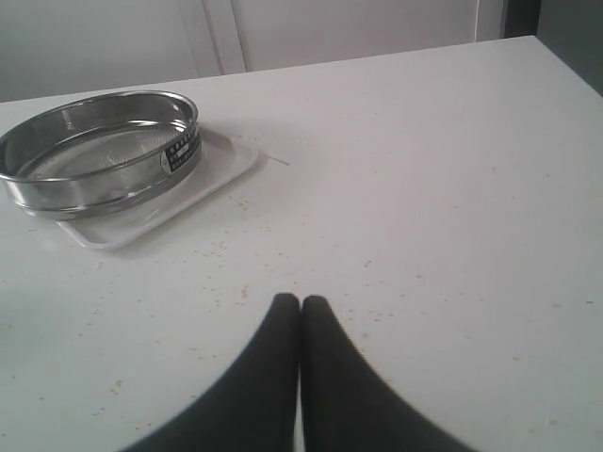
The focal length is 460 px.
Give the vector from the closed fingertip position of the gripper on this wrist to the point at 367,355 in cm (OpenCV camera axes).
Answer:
(4.2, 6.0, 17.2)

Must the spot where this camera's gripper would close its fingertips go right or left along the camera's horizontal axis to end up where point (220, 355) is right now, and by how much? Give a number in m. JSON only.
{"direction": "left", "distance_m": 0.052}

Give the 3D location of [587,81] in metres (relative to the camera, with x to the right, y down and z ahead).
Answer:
(0.335, -0.149, 0.549)

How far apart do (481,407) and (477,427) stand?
0.49 inches

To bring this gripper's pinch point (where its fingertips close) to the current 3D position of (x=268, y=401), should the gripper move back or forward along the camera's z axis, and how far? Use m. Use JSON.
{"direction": "back", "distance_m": 0.050}

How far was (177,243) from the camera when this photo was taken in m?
0.41

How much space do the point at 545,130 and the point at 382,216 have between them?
0.673 ft

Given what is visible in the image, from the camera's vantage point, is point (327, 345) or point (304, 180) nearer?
point (327, 345)

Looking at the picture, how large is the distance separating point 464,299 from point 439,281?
0.073 ft

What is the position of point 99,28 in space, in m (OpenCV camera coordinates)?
(-0.410, -0.367, 0.955)

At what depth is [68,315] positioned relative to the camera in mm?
356

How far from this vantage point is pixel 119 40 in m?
0.97

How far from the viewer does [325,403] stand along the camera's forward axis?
71mm

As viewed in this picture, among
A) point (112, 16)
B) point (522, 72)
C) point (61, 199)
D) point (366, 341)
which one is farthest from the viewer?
point (112, 16)

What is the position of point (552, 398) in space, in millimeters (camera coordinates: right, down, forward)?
(137, 104, 256)

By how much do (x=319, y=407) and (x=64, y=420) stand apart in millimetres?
279

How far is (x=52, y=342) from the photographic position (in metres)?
0.34

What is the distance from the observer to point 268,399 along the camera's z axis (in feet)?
0.23

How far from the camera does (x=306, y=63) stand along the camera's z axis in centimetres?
100.8

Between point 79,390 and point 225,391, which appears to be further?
point 79,390

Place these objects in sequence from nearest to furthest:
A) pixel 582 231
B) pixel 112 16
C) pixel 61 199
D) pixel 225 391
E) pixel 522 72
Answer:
pixel 225 391 → pixel 582 231 → pixel 61 199 → pixel 522 72 → pixel 112 16

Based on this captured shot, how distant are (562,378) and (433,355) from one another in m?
0.07

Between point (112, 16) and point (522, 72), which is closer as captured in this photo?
point (522, 72)

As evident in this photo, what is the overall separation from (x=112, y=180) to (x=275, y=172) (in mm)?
154

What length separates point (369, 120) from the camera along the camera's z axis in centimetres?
53.3

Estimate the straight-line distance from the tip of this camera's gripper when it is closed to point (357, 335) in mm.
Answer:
195

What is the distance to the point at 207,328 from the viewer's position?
32.7 cm
